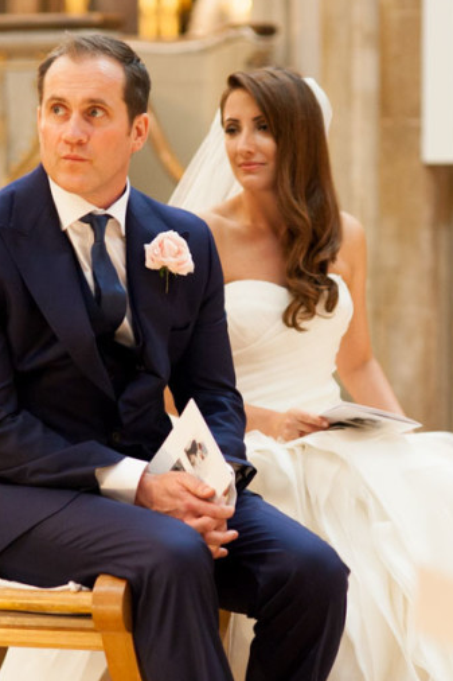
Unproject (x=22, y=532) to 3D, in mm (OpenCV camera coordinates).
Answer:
(-378, 354, 6371)

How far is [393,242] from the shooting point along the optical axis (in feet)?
40.8

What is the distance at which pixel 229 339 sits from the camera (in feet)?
25.0

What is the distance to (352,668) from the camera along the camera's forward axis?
23.1 feet

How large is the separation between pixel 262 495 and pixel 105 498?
1.27 meters

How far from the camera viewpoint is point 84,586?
20.4ft

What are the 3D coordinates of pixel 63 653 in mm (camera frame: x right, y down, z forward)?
(-374, 718, 7923)

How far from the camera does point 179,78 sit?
1491 centimetres

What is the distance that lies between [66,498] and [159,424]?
51cm

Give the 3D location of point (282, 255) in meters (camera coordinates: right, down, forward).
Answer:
(0.14, -0.21, 8.57)

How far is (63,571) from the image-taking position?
6.29 m

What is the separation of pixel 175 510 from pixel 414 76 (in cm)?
626

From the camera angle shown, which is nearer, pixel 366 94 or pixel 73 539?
pixel 73 539

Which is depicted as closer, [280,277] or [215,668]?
[215,668]

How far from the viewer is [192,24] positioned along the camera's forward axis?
23.9 m

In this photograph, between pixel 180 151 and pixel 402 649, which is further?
pixel 180 151

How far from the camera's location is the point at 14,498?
644cm

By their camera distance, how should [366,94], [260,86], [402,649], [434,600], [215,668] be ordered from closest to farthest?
1. [434,600]
2. [215,668]
3. [402,649]
4. [260,86]
5. [366,94]

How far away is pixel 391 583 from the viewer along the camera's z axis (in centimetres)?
720

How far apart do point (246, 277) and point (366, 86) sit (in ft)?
14.1

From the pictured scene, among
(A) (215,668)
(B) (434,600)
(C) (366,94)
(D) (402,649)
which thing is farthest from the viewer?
(C) (366,94)

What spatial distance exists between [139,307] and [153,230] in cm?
22

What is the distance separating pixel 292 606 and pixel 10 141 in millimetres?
9079
